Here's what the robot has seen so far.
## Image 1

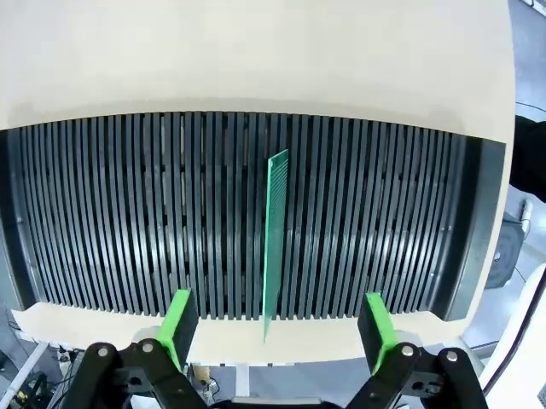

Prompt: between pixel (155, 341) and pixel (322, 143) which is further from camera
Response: pixel (322, 143)

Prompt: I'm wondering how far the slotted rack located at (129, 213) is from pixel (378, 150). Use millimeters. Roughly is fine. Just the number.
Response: 212

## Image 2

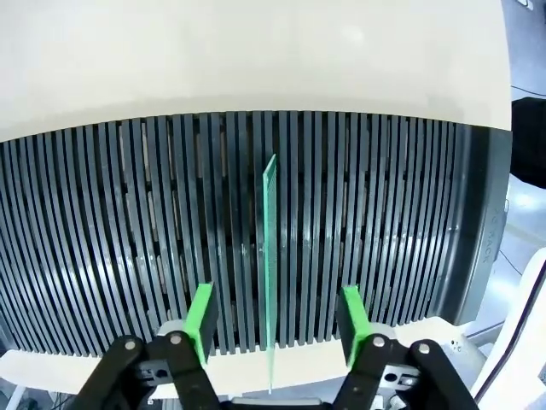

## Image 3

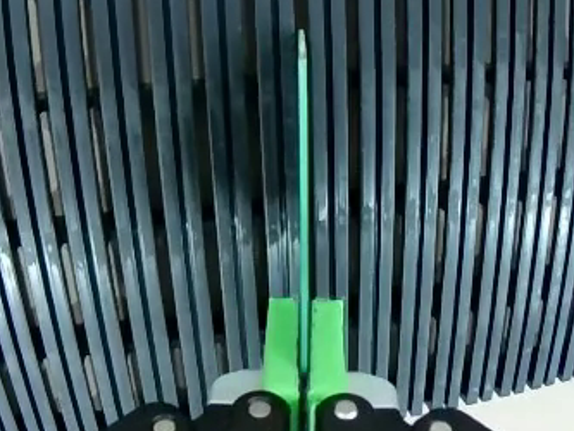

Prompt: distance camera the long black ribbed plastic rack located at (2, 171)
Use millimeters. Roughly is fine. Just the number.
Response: 184

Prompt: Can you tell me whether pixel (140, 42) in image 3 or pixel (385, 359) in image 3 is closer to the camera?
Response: pixel (140, 42) in image 3

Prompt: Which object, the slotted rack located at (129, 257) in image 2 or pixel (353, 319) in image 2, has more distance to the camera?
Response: slotted rack located at (129, 257) in image 2

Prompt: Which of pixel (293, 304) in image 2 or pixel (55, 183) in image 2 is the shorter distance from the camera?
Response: pixel (55, 183) in image 2

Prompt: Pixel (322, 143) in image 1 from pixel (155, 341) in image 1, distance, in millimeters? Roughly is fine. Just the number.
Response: 184

